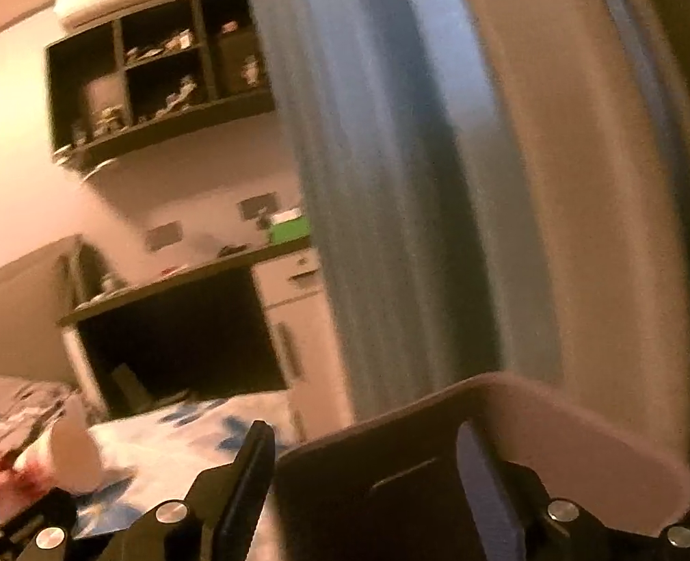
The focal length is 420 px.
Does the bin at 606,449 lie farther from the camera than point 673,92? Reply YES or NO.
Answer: YES
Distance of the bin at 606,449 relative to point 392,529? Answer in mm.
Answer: 206 millimeters
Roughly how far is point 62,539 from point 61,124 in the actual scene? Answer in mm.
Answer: 1947 millimeters
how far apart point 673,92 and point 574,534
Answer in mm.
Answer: 261 millimeters
